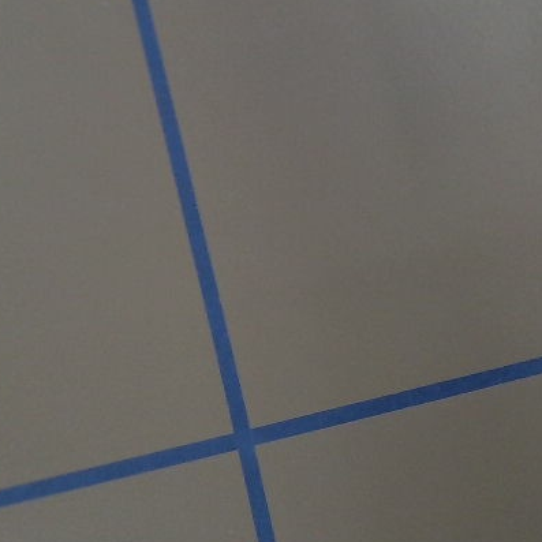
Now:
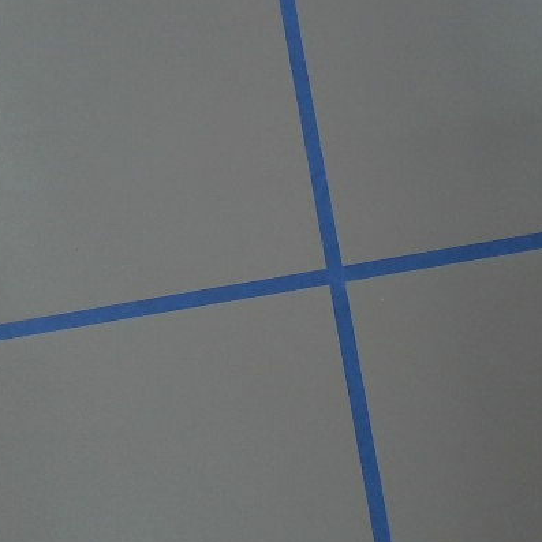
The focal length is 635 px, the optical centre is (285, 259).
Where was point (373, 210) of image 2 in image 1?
[280, 369]
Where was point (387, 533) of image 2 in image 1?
out of view
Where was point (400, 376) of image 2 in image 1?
[314, 540]
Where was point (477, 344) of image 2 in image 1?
[389, 501]
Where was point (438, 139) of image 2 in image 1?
[342, 292]
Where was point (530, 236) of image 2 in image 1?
[435, 386]
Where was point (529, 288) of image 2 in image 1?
[437, 440]
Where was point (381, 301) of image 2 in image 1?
[292, 463]
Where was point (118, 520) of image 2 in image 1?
out of view
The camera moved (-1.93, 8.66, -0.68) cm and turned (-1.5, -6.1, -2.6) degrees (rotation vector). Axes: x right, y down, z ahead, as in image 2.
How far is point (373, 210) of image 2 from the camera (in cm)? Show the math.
Match in image 1: (280, 369)
Lens distortion: small
Without the rotation = (280, 369) rotated by (1.5, 6.1, 2.6) degrees = (343, 354)
Shift in y = 354 − 210 = 144 px
Pixels from centre = 354 − 259 = 95 px
Depth = (focal length × move down − pixels from centre × move ahead) / shift = (635 × 8.66 − 95 × (-0.68)) / 144 = (5499.1 − (-64.6)) / 144 = 5563.7 / 144 = 38.6 cm
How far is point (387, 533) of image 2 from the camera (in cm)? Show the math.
Match in image 1: out of view, so can't triangulate
Depth by eye ≈ 36.9 cm
